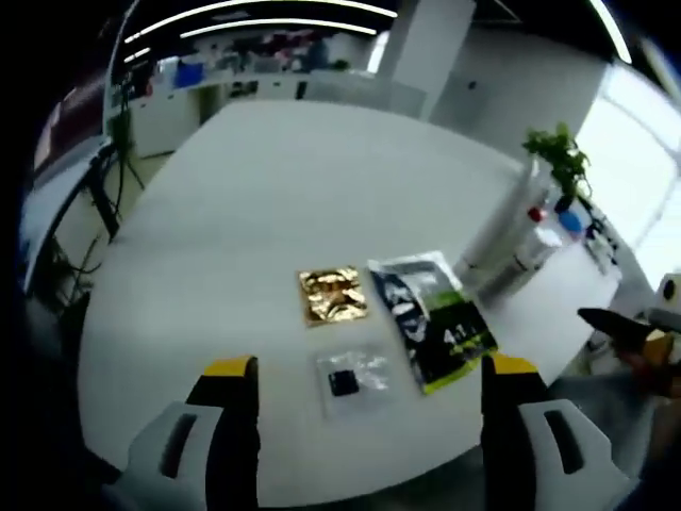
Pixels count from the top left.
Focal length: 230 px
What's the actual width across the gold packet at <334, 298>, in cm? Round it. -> 6
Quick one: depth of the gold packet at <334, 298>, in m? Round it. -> 0.22
